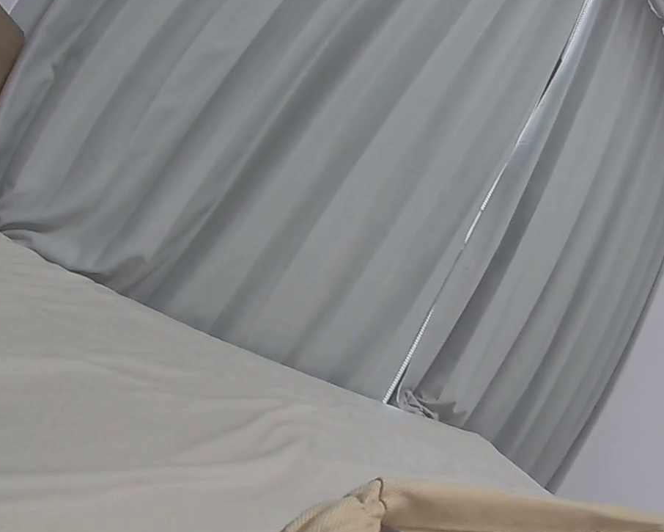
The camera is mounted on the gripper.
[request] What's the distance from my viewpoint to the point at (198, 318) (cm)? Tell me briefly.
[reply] The z-distance from the camera to the point at (198, 318) is 104 centimetres.
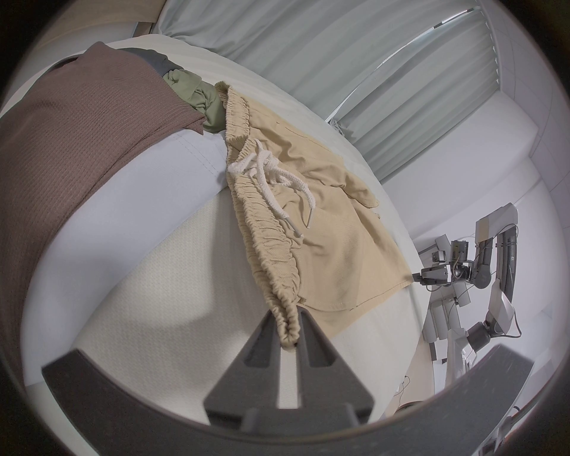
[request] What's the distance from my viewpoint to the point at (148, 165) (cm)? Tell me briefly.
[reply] The z-distance from the camera to the point at (148, 165) is 8 centimetres.
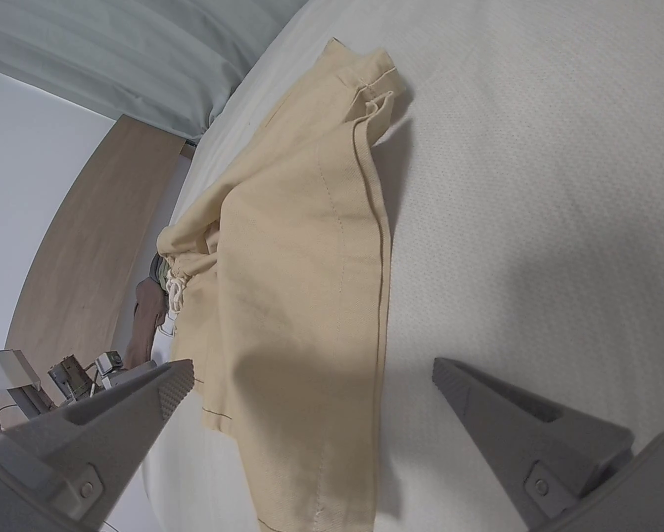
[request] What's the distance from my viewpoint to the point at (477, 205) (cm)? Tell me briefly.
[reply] The z-distance from the camera to the point at (477, 205) is 9 centimetres.
